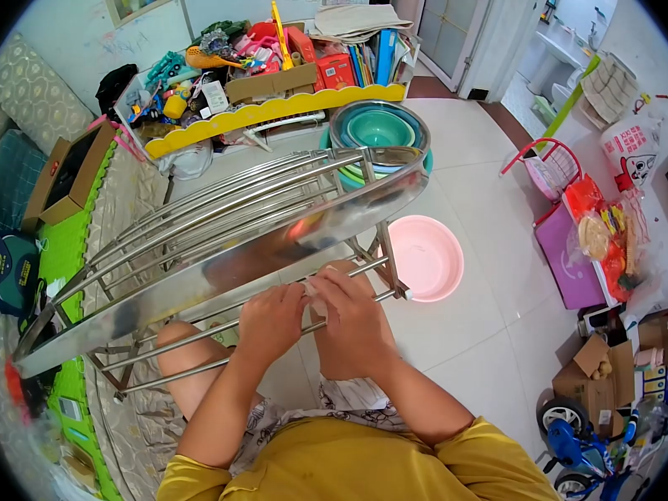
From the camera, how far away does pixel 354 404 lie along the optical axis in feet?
1.20

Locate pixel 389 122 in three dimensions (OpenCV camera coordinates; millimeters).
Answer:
(215, -500, 897)

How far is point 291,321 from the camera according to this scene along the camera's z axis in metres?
0.32

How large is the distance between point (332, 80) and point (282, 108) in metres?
0.24

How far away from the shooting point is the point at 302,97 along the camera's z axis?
2.993 ft

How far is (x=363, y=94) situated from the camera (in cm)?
97.0

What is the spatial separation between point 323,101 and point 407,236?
66.6 centimetres

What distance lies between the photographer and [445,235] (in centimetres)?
90.1

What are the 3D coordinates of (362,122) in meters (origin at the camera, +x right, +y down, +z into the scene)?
(0.110, -0.492, 0.897)

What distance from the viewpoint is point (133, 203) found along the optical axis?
71.8 centimetres

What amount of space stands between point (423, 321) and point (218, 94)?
47.10 inches

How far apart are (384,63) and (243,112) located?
0.62 meters

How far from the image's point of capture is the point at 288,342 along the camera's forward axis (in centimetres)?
31.6

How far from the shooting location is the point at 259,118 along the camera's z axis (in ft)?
3.10

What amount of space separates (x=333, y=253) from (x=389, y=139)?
1.656 ft

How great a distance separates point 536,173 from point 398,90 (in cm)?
82.7

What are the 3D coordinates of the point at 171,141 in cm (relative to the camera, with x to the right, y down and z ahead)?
(-67.5, -45.2, 84.0)

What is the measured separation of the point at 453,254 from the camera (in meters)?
0.89
